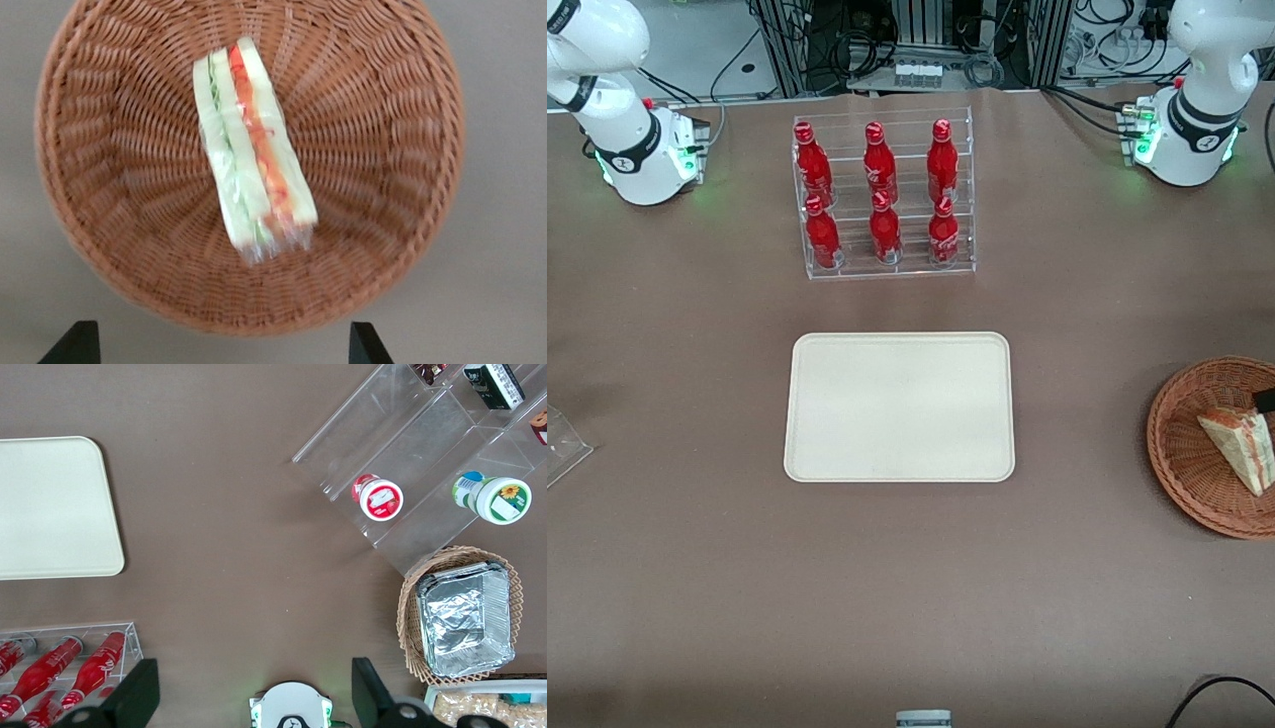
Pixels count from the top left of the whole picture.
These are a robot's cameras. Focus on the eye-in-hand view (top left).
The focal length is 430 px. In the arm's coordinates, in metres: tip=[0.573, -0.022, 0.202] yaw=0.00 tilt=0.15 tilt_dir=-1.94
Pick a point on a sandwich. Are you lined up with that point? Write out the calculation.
Sandwich: at (254, 149)
Going straight down, the gripper lands at: (243, 250)
Error right in the picture ~ 0.005 m
Error up in the picture ~ 0.048 m
Picture right, in the arm's axes = (cos(yaw), sin(yaw)) = (cos(0.00), sin(0.00)) = (1.000, 0.000)
Picture up, in the arm's axes = (-sin(yaw), cos(yaw)) = (0.000, 1.000)
Move = error right * picture right + error up * picture up = 0.005 * (1.000, 0.000) + 0.048 * (0.000, 1.000) = (0.005, 0.048) m
Target = tip + move = (0.573, -0.022) + (0.005, 0.048) = (0.578, 0.026) m
Distance to move = sqrt(0.005**2 + 0.048**2) = 0.048 m
Lined up (within 0.02 m)? 0.048 >= 0.02, so no
